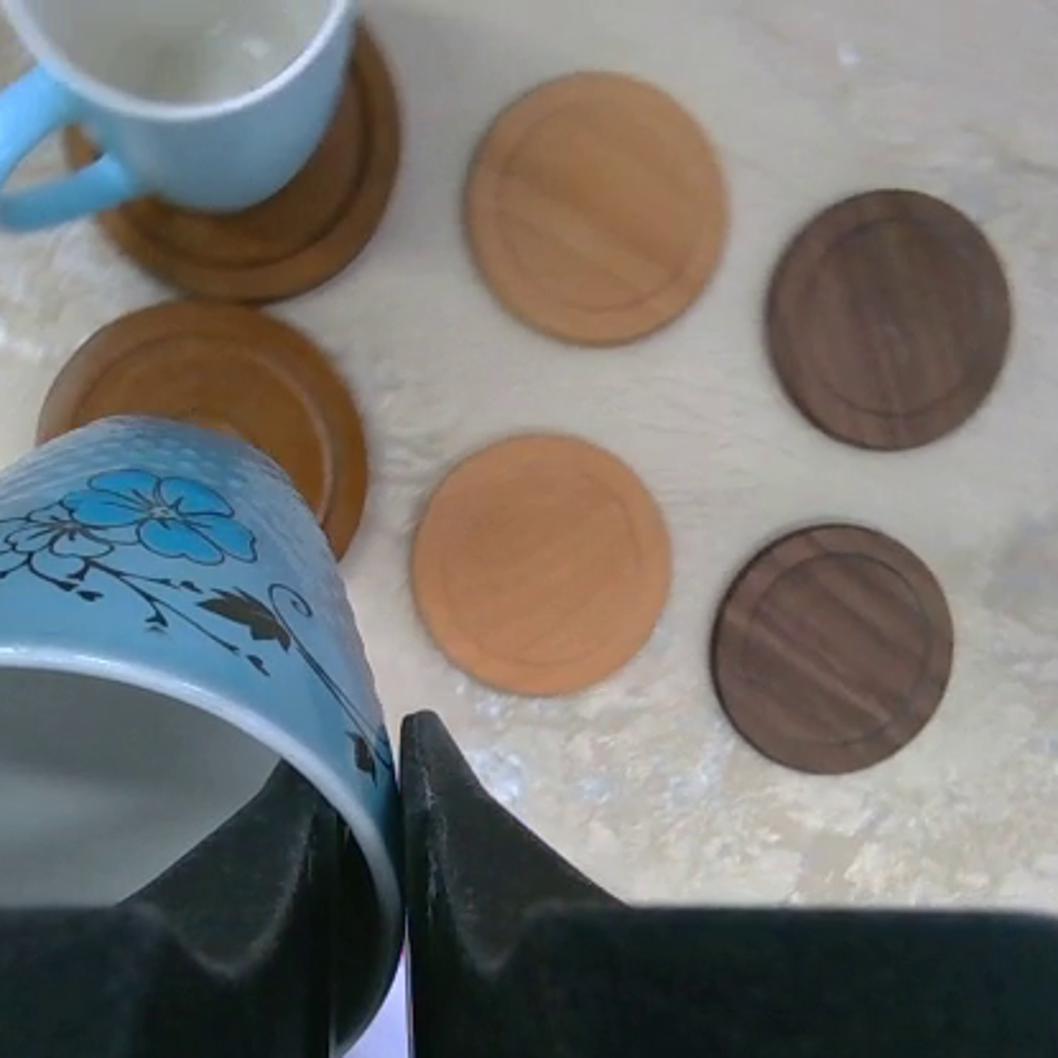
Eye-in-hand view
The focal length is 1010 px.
Q1. Find the true width of the dark coaster near (832, 651). In cm, please. Tell me briefly.
A1. To fit around the dark coaster near (832, 651), the fingers should spread 8.9 cm.

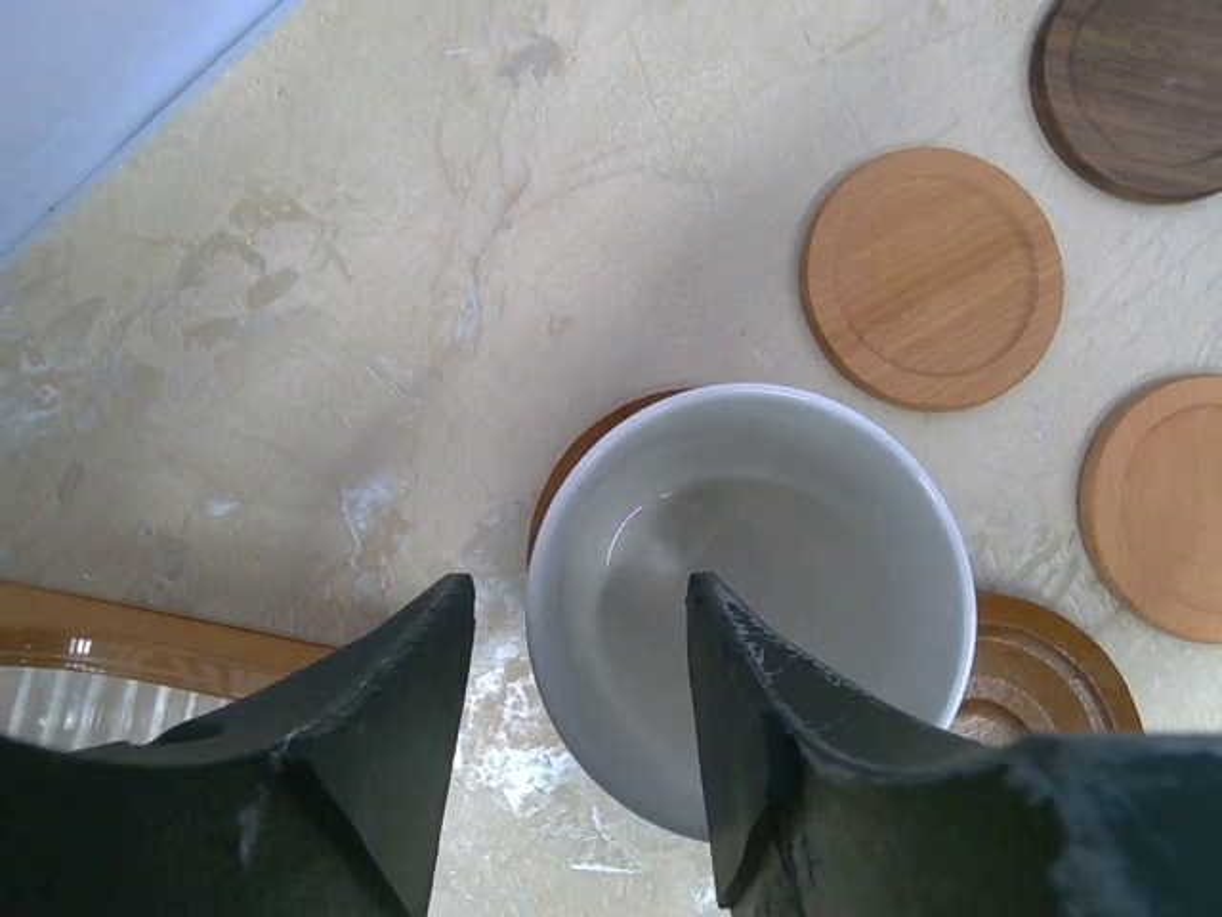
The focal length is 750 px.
Q2. Find the true width of the light brown coaster near (930, 287). In cm, please. Tell me briefly.
A2. To fit around the light brown coaster near (930, 287), the fingers should spread 8.9 cm.

